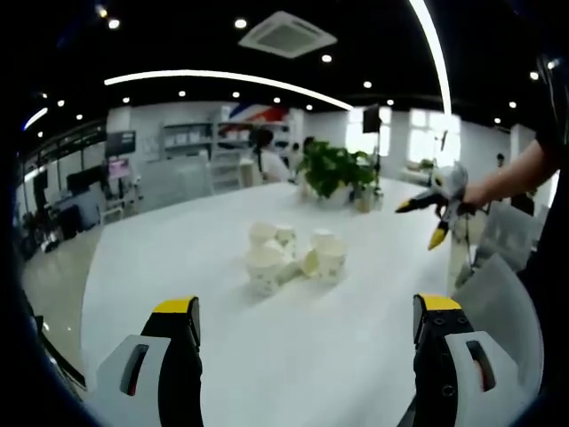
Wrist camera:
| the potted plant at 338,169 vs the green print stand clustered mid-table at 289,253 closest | the green print stand clustered mid-table |
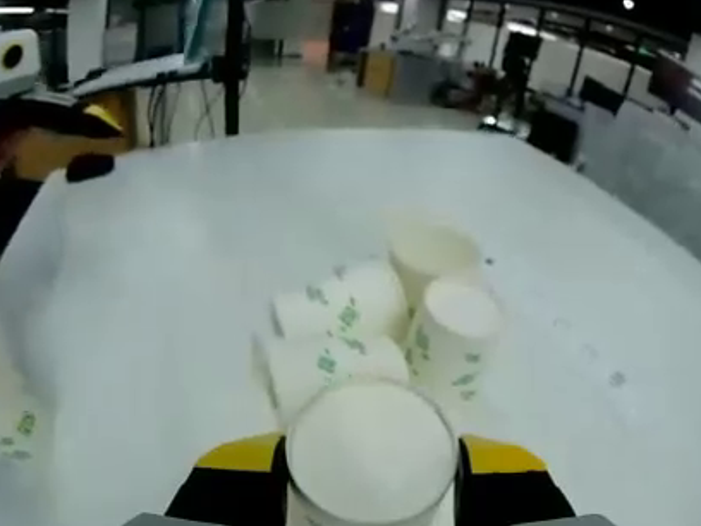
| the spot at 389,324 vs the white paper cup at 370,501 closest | the white paper cup at 370,501 |
